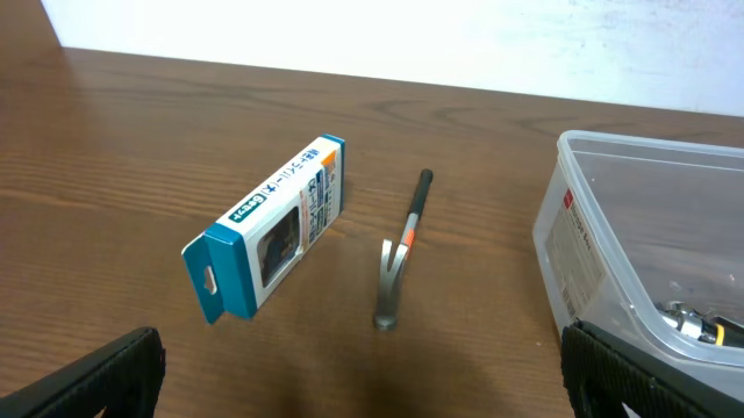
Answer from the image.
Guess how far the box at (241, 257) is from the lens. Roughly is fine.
0.22 meters
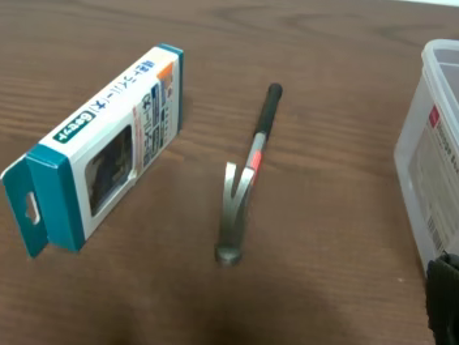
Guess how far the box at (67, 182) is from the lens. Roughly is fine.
0.22 meters
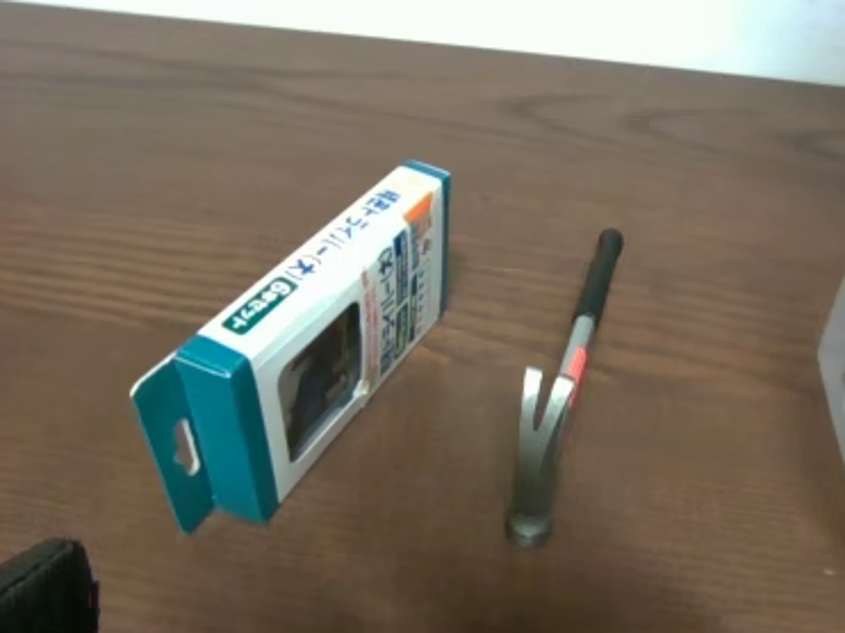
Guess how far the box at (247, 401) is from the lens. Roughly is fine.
0.22 meters
